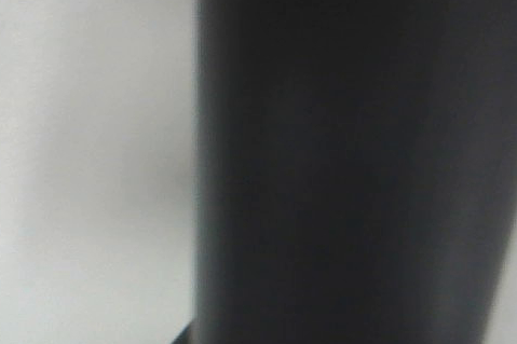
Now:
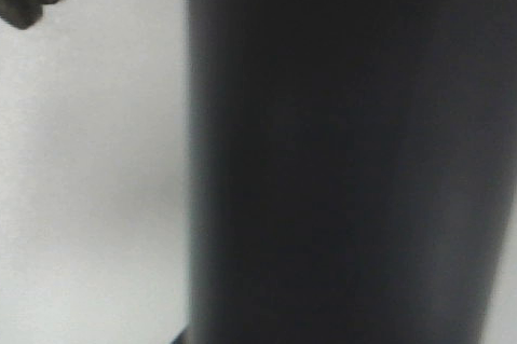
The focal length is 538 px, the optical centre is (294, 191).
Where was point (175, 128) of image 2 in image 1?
[67, 192]
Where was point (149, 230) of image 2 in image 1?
[49, 282]
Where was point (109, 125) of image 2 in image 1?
[6, 191]
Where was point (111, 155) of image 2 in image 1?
[9, 217]
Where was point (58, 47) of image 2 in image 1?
out of view
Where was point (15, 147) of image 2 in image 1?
out of view
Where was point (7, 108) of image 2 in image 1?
out of view
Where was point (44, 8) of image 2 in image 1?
out of view
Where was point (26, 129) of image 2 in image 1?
out of view
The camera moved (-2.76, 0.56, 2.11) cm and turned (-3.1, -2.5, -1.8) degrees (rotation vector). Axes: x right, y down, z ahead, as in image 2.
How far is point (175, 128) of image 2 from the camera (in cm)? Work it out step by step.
Same point in image 1: (67, 192)
Lens distortion: small
Corrected for the turn = (67, 192) rotated by (3.1, 2.5, 1.8) degrees = (94, 156)
Shift in x = 94 - 175 = -81 px
Pixels from centre = 94 - 294 = -200 px
Depth = (focal length · move right - pixels from centre · move ahead) / shift = (538 · (-2.76) - (-200) · 2.11) / (-81) = (-1484.88 - (-422)) / (-81) = -1062.88 / (-81) = 13.1 cm
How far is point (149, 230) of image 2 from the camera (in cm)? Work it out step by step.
Same point in image 1: (49, 282)
Lens distortion: small
Corrected for the turn = (49, 282) rotated by (3.1, 2.5, 1.8) degrees = (76, 244)
Shift in x = 76 - 149 = -73 px
Pixels from centre = 76 - 294 = -218 px
Depth = (focal length · move right - pixels from centre · move ahead) / shift = (538 · (-2.76) - (-218) · 2.11) / (-73) = (-1484.88 - (-459.98)) / (-73) = -1024.9 / (-73) = 14.0 cm
